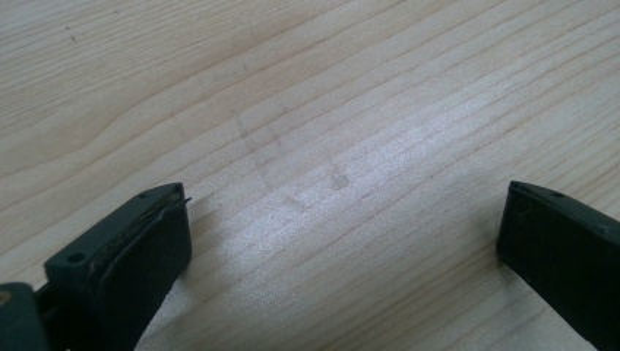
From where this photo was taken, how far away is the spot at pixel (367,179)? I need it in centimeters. around 11 centimetres
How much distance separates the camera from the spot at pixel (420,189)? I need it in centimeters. around 10 centimetres
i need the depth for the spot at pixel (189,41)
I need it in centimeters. around 12 centimetres
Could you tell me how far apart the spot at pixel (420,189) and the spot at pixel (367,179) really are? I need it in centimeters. around 2 centimetres
